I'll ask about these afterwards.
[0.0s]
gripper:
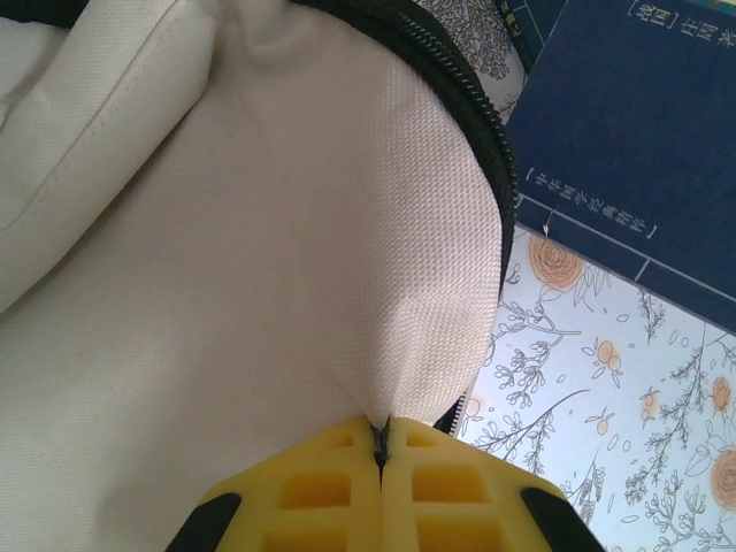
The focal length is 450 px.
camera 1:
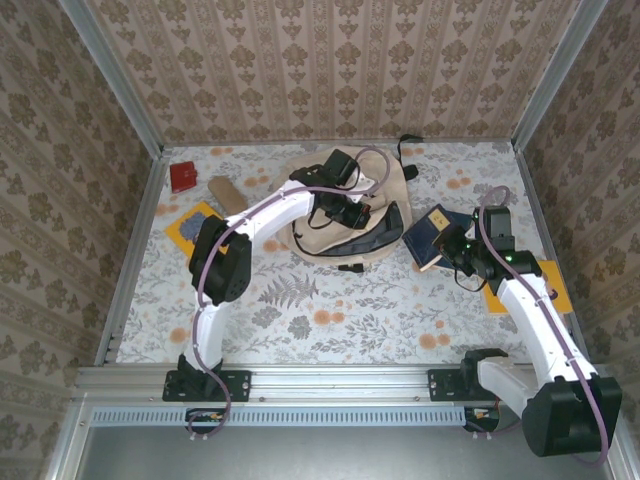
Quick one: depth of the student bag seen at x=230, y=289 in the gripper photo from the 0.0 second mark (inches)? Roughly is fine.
6

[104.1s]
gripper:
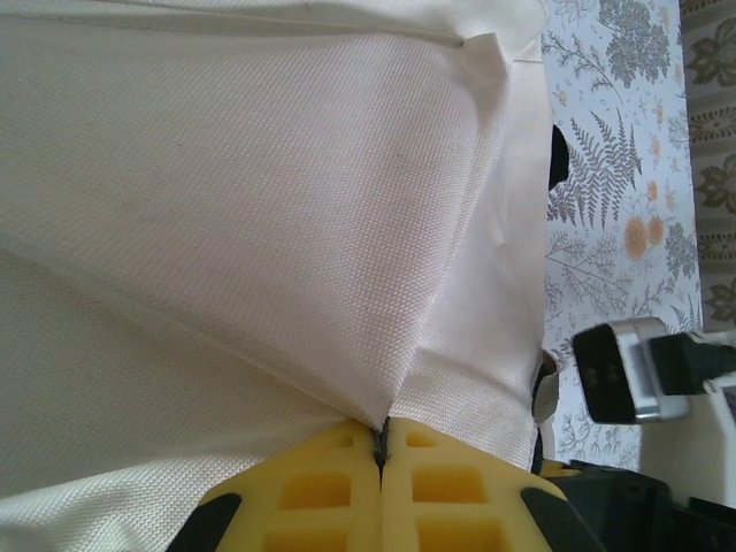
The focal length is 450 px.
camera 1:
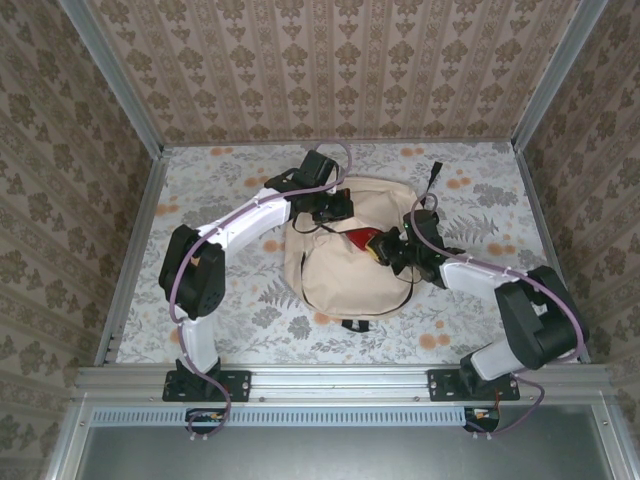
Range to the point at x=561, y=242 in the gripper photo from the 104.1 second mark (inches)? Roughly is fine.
14

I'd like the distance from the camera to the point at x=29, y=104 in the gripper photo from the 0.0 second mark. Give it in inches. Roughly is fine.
5

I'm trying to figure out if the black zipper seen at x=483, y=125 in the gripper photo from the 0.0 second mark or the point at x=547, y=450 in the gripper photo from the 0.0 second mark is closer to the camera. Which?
black zipper seen at x=483, y=125 in the gripper photo from the 0.0 second mark

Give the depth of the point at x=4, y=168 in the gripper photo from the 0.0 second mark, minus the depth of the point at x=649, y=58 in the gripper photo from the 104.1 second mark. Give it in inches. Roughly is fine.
-11

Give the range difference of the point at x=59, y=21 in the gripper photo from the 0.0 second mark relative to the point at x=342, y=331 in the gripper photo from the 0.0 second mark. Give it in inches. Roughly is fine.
2

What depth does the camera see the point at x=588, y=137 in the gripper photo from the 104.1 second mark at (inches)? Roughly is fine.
15

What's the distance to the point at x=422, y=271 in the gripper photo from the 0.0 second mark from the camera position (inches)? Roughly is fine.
3

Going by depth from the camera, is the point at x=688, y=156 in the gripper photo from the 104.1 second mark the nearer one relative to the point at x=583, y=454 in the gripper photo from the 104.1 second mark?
no

